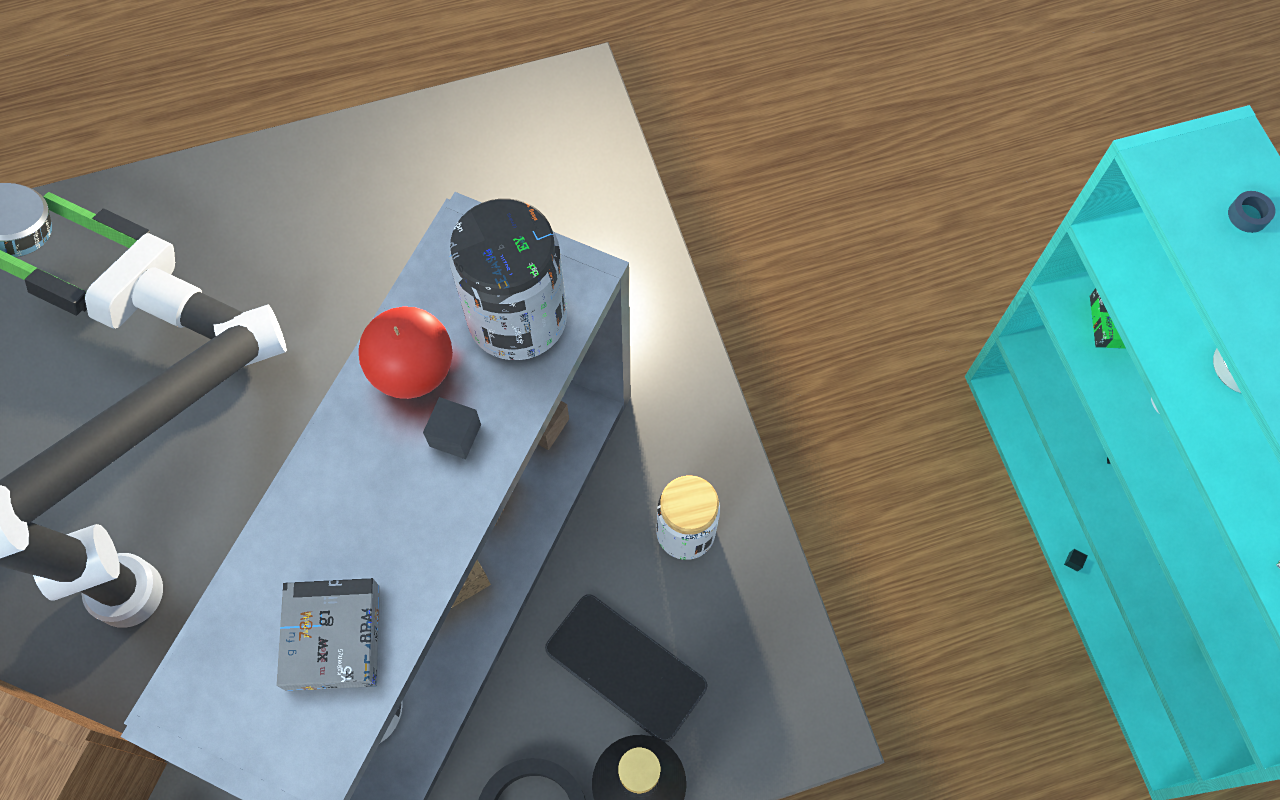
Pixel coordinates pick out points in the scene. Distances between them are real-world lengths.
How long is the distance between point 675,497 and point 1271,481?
0.874m

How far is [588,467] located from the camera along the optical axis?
1.224m

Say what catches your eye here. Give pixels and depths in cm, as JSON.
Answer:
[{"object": "block", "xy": [452, 428], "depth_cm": 91.0}, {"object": "jar", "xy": [509, 278], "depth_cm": 85.5}]

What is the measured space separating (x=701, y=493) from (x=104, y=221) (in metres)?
0.711

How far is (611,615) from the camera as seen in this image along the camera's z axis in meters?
1.173

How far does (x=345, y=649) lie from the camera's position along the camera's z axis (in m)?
0.849

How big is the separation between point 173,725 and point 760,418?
4.688 feet

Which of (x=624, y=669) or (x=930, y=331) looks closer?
(x=624, y=669)

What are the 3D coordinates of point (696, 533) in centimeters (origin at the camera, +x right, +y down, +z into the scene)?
(5.4, 12.8, 112.2)

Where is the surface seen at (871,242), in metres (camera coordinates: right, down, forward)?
(0.453, -0.308, 2.297)

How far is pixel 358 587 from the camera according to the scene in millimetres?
866

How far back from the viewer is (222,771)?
84.0cm

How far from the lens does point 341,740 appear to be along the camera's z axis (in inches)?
33.43

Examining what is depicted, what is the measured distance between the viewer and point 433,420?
35.92 inches

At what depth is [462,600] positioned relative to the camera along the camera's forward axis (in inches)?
45.84

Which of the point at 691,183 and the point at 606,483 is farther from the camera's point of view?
the point at 691,183

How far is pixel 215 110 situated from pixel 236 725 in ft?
6.112

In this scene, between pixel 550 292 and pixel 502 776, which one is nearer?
pixel 550 292
